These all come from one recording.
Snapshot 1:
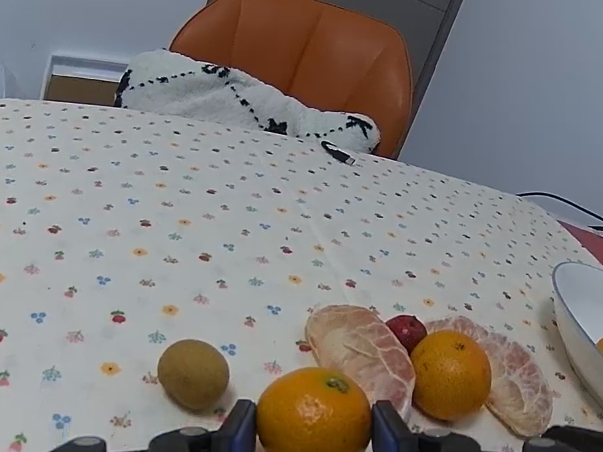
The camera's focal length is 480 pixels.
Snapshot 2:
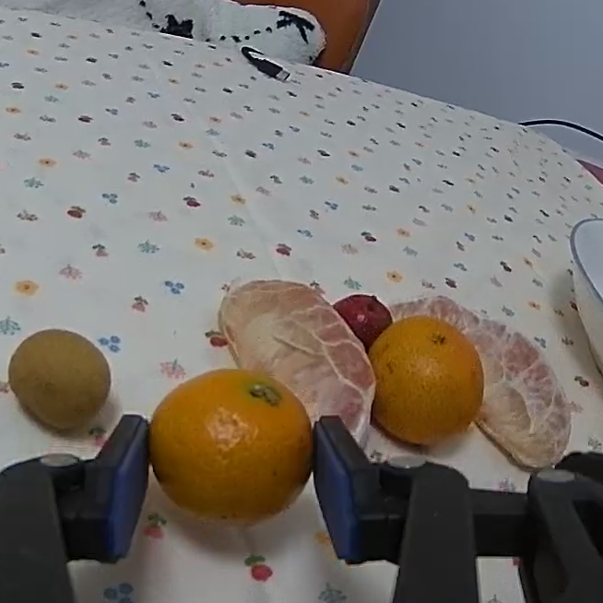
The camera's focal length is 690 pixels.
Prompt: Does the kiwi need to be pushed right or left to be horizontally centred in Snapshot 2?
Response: Right.

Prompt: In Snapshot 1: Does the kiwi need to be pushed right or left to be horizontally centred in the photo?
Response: Right.

